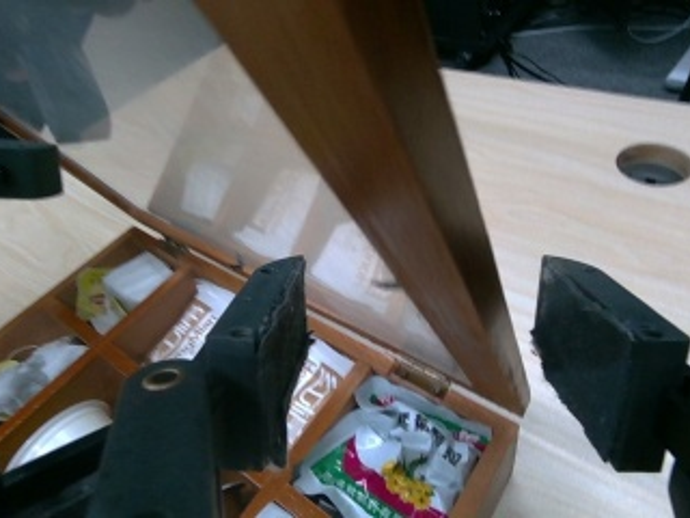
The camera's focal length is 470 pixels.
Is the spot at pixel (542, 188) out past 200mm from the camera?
yes
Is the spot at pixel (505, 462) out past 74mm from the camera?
yes
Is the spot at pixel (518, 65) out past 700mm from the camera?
yes
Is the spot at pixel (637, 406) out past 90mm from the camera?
no
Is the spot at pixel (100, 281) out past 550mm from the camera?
no
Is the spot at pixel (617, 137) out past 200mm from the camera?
yes
